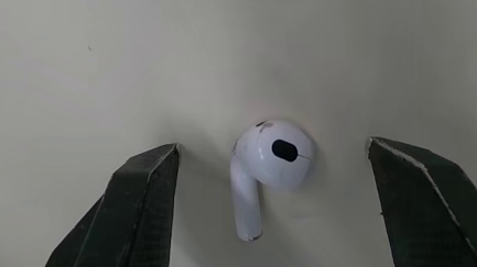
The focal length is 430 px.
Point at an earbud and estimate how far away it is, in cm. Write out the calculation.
Pixel: (272, 155)
Edges: (234, 207), (296, 126)
Span in the image = sqrt((296 - 234)^2 + (207 - 126)^2) = 102 px
Real span: about 2.5 cm
Distance from the camera = focal length * real span / span in the image = 430 * 2.5 / 102 = 10.5 cm
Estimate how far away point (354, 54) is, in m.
0.10
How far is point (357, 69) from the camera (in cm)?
9.6
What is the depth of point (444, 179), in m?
0.07
